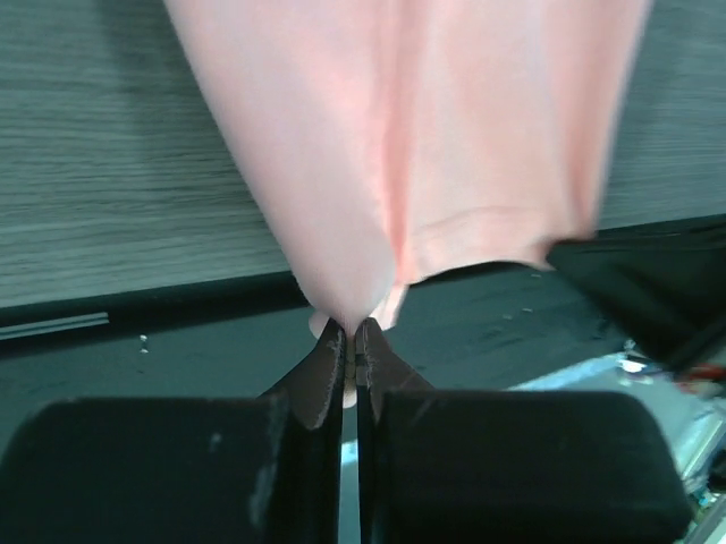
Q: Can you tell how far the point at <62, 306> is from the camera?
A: About 16.3 centimetres from the camera.
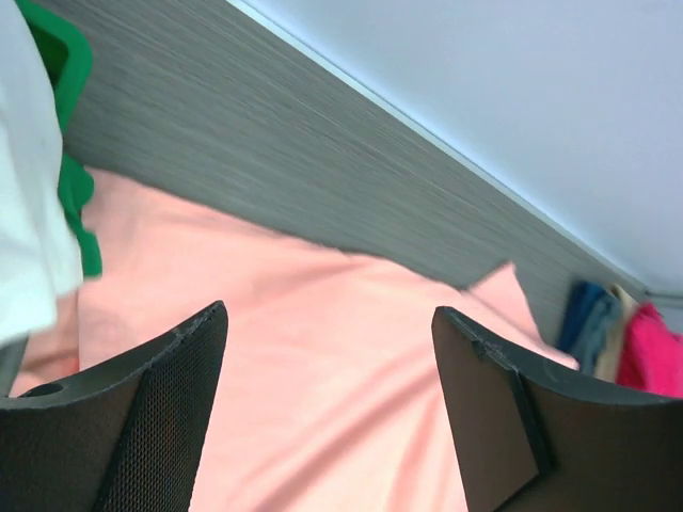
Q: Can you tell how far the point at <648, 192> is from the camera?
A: About 48.0 centimetres from the camera.
